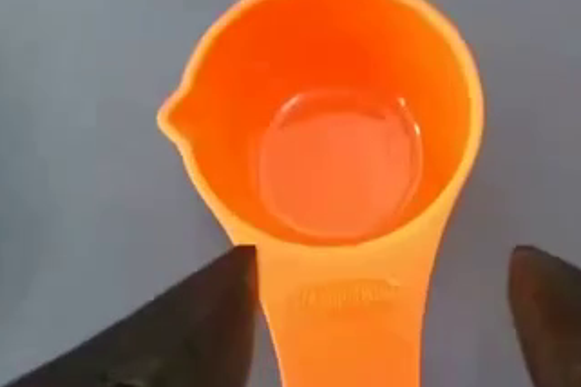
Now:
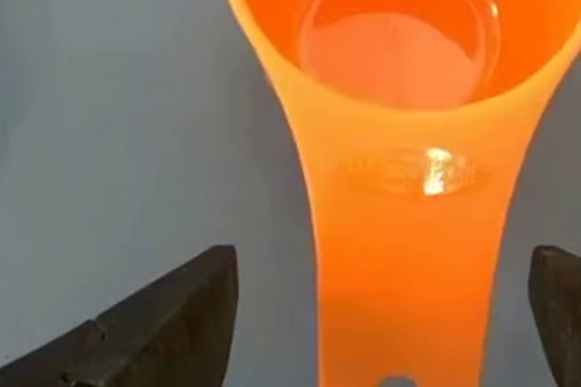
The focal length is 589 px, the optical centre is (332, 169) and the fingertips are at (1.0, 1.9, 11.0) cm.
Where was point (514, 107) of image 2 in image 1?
[421, 232]
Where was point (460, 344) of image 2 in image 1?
out of view
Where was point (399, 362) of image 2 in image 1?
out of view
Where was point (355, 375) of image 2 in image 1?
out of view
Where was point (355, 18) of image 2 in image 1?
[300, 158]
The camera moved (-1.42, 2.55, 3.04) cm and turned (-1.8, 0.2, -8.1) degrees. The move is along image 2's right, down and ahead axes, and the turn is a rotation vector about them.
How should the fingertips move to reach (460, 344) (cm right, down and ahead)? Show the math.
In image 1: out of view, so can't triangulate
Estimated depth ≈ 10.1 cm
Right of the camera = (x − centre x) × depth / focal length = (460 − 332) × 10.1 / 589 = 2.2 cm
Down from the camera = (y − centre y) × depth / focal length = (344 − 169) × 10.1 / 589 = 3.0 cm
Offset = (right, down, depth) − fingertips = (2.2, 3.0, 10.1) − (1.0, 1.9, 11.0) = (1.2, 1.1, -0.9) cm
Between the fingers? yes
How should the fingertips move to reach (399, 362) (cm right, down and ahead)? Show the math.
In image 1: out of view, so can't triangulate
Estimated depth ≈ 10.2 cm
Right of the camera = (x − centre x) × depth / focal length = (399 − 332) × 10.2 / 589 = 1.2 cm
Down from the camera = (y − centre y) × depth / focal length = (362 − 169) × 10.2 / 589 = 3.3 cm
Offset = (right, down, depth) − fingertips = (1.2, 3.3, 10.2) − (1.0, 1.9, 11.0) = (0.2, 1.4, -0.8) cm
Between the fingers? maybe
